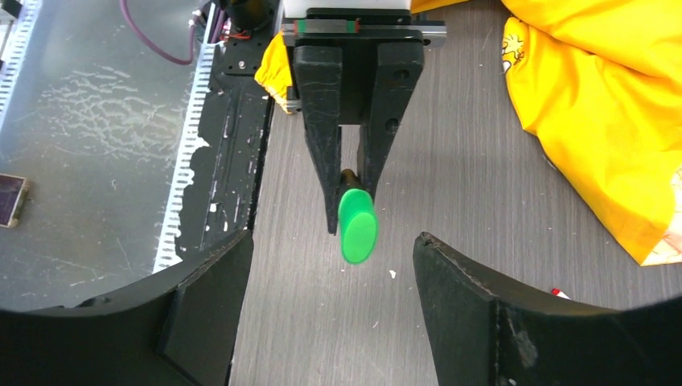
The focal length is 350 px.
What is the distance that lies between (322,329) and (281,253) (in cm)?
10.9

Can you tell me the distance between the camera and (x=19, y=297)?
507mm

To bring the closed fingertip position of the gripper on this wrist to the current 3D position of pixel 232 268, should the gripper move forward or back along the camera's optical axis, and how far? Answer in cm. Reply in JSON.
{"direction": "back", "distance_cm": 2.3}

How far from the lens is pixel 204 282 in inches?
3.94

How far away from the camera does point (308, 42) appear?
0.16 m

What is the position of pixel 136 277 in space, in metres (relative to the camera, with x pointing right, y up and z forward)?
(-0.282, -0.112, 0.485)

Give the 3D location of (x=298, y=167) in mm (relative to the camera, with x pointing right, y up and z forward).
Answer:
(-53, 41, 486)

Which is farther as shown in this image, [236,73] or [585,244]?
[236,73]

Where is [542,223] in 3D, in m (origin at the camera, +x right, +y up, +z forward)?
(0.250, -0.031, 0.421)

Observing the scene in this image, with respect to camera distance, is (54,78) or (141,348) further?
(54,78)

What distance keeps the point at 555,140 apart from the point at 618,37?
127 millimetres

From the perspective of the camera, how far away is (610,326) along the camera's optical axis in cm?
4.5

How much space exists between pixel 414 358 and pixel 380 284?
0.308 ft

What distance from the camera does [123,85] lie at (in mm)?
560

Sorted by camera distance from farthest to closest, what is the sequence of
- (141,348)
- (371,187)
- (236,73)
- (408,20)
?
(236,73), (371,187), (408,20), (141,348)

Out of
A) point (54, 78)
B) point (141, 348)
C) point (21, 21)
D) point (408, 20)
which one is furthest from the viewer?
point (21, 21)

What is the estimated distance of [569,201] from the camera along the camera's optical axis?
1.380 feet

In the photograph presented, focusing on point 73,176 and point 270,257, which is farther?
point 73,176

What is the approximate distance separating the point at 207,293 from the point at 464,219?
0.39 meters

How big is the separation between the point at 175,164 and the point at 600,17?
57.2 centimetres

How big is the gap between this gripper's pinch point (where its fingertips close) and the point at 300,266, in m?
0.32

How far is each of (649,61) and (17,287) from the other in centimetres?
86.8

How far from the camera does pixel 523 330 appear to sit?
6.4 cm

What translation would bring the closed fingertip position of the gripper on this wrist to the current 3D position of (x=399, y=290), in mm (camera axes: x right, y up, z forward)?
(80, -97, 281)

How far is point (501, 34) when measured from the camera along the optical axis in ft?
1.58

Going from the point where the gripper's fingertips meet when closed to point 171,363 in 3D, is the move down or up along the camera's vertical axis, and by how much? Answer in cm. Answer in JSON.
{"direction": "down", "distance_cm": 2.1}

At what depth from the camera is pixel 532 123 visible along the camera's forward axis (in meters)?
0.43
